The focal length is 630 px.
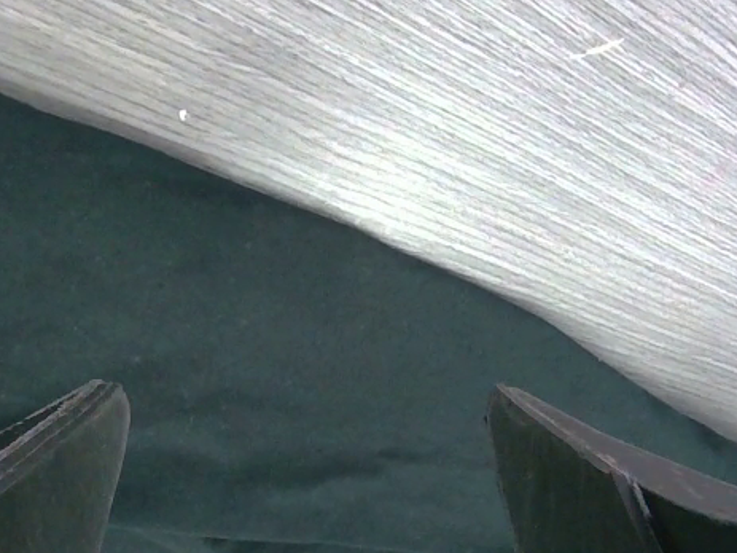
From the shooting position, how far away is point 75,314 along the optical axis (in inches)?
8.47

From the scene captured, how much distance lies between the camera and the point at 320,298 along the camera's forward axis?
249mm

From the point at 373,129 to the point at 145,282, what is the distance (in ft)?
0.328

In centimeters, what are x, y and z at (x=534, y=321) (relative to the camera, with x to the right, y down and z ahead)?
(7.5, 2.1, 29.0)

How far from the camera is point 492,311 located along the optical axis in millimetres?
280

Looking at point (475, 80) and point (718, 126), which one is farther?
point (718, 126)

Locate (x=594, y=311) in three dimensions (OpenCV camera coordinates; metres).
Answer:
(0.106, 0.017, 0.302)

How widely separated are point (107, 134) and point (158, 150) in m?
0.017

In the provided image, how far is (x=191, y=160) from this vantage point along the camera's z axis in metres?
0.216

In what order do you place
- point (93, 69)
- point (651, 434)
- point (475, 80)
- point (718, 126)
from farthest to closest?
point (651, 434), point (718, 126), point (475, 80), point (93, 69)

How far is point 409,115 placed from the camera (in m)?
0.237

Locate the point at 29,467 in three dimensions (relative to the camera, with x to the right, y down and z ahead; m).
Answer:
(-0.053, 0.030, 0.092)

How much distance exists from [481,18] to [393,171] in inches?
2.42

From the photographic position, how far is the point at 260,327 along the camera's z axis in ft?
0.798

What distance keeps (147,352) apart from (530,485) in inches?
6.24

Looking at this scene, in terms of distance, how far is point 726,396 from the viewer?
35.9 centimetres

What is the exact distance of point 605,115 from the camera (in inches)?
10.46

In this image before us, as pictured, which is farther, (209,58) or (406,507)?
(406,507)

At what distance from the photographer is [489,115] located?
9.77 inches

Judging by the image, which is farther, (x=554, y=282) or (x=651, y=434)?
(x=651, y=434)

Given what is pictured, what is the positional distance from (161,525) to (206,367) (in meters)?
0.075

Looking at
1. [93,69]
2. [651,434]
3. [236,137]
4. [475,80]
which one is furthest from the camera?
[651,434]

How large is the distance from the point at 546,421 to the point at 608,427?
23.9 cm
